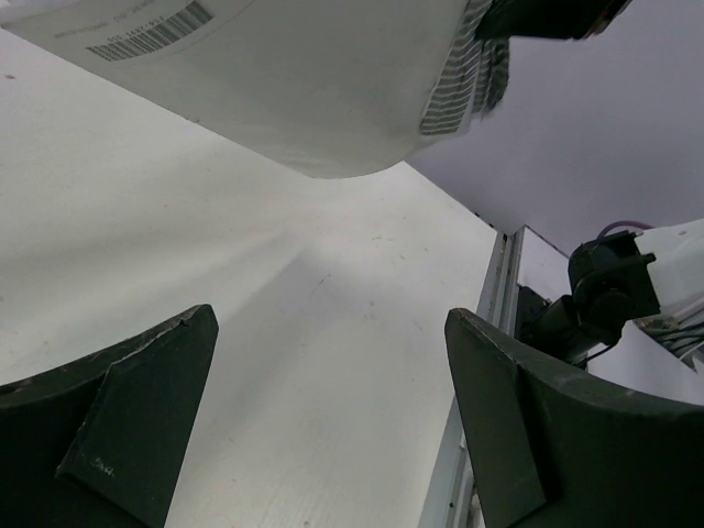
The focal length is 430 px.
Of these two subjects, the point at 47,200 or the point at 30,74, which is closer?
the point at 47,200

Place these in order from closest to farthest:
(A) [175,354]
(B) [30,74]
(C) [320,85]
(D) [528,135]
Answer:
(A) [175,354] < (C) [320,85] < (B) [30,74] < (D) [528,135]

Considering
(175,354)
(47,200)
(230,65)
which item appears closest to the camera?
(175,354)

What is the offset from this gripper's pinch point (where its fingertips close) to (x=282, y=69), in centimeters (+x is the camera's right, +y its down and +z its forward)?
(-2.4, -11.0, 5.3)

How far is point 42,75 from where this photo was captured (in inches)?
15.52

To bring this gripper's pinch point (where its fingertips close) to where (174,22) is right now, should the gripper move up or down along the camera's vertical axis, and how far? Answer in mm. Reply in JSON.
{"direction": "up", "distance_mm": 110}

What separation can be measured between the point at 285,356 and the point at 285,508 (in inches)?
4.02

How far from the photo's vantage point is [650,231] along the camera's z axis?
413 millimetres

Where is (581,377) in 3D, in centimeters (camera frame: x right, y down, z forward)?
(4.7, 2.2, 8.5)

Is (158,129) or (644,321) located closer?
(158,129)

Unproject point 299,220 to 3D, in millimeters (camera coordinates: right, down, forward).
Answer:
(-44, -48, 436)

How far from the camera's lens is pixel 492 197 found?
730mm

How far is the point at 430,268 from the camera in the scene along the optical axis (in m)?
0.50

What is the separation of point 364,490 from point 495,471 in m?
0.21

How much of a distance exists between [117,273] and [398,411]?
0.23 m

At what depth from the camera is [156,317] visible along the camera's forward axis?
291 mm

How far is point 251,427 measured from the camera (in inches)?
10.70

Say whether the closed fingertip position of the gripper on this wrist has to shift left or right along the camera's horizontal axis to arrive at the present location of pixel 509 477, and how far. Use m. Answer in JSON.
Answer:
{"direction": "right", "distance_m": 0.041}

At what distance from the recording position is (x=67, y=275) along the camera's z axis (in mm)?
278

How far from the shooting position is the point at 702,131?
1.914 feet

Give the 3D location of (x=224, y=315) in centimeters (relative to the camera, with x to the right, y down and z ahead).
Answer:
(-8.8, 3.5, 31.8)

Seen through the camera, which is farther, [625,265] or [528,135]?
[528,135]

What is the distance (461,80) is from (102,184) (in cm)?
28.2

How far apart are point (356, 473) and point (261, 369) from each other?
0.10 m

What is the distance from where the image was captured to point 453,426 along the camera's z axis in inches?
13.87

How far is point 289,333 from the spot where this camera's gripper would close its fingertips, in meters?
0.19

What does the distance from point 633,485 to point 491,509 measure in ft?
0.18
